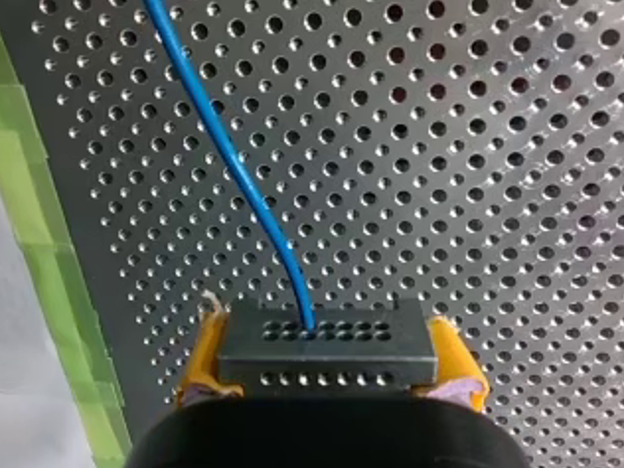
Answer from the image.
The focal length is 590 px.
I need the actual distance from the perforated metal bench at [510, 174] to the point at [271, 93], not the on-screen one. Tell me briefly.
Approximately 13.8 cm.
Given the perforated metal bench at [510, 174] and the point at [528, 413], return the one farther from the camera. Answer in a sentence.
The point at [528, 413] is deeper.
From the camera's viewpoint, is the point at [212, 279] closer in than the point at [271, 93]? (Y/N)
N.
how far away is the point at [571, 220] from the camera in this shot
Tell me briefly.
33.5 cm from the camera.
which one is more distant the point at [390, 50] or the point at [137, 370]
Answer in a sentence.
That's the point at [137, 370].
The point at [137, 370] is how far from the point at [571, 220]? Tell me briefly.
Somewhere around 32.5 cm.
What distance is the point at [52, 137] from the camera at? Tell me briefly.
Maybe 36.1 cm.
